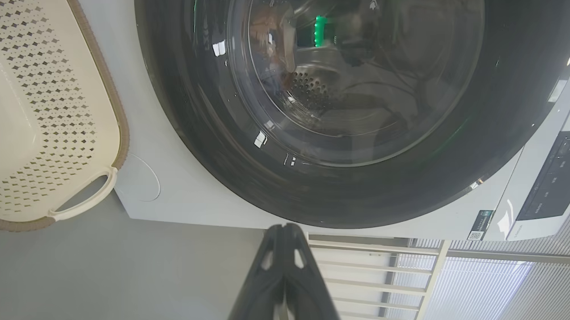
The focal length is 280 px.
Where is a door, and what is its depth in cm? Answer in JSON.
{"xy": [200, 133], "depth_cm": 35.8}
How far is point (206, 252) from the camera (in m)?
0.913
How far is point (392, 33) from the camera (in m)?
0.328
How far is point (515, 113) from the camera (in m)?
0.294
